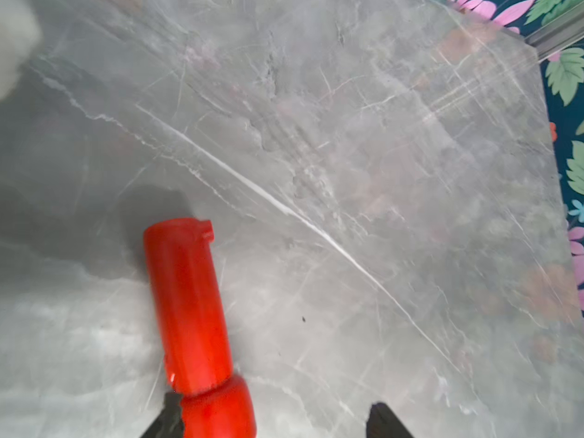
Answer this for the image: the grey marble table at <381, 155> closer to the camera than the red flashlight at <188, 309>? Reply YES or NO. NO.
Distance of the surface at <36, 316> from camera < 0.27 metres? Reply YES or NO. YES.
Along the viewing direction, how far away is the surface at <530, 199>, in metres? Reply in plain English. The camera is separated from the surface at <530, 199> by 0.412 metres.
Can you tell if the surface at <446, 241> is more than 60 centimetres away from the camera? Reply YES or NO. NO.
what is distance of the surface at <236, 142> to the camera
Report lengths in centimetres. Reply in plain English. The camera sees the surface at <236, 142> at a depth of 22.6 centimetres.
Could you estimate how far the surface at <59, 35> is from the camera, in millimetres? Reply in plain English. Seen from the camera, the surface at <59, 35> lies at a depth of 186 millimetres.
